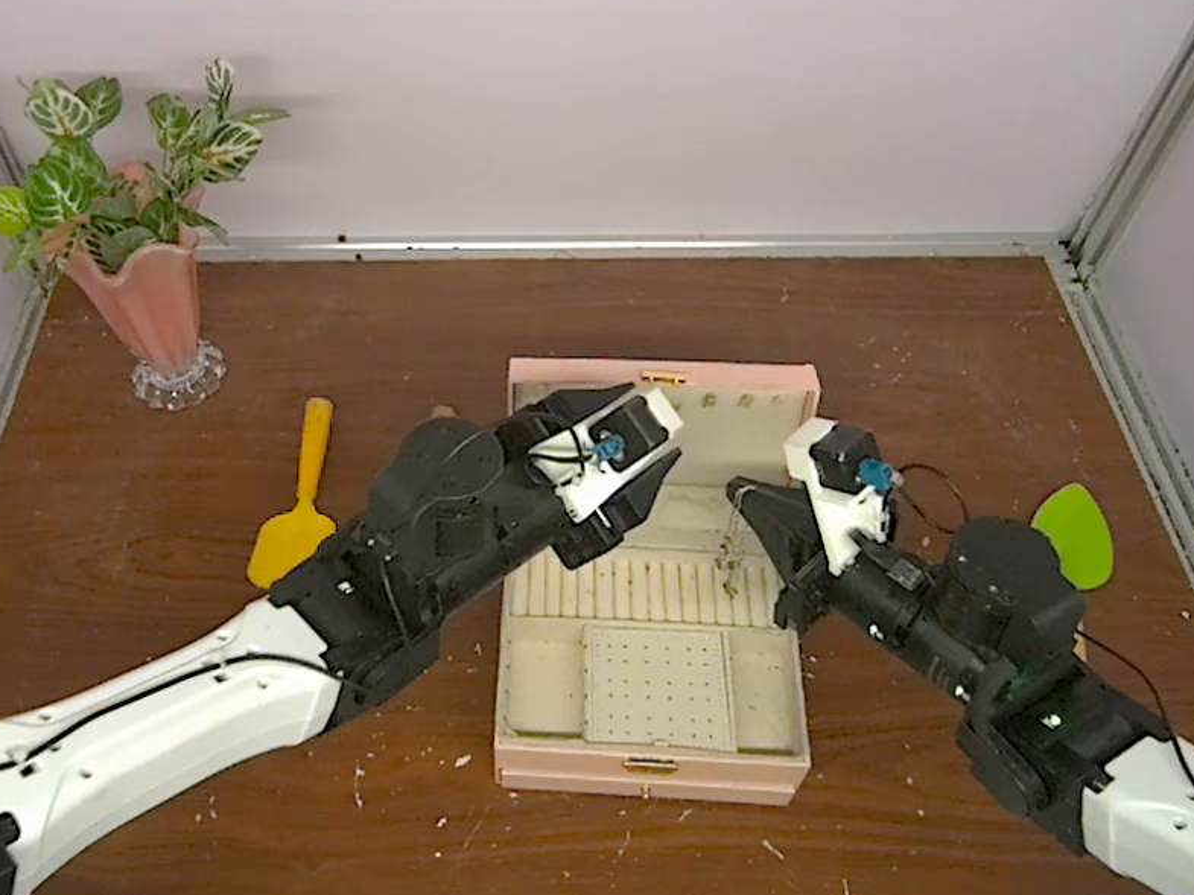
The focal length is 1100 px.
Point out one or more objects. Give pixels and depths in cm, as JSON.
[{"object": "plant in pink vase", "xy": [105, 207], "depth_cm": 96.6}]
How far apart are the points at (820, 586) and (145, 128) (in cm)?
68.2
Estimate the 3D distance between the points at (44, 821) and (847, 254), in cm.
101.9
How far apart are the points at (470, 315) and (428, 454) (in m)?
0.627
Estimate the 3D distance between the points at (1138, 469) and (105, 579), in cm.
97.6
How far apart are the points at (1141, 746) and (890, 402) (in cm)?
56.0
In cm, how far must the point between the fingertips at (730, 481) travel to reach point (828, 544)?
10.4
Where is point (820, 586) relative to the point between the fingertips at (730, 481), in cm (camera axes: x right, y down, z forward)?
3.7, 5.4, -8.6
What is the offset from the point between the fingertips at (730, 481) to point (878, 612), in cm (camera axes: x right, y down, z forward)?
7.0, 6.8, -9.5
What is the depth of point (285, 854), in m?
0.855
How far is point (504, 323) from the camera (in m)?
1.192
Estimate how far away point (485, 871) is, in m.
0.826
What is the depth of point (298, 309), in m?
1.197
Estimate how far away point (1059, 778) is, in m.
0.573
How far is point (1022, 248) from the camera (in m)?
1.263
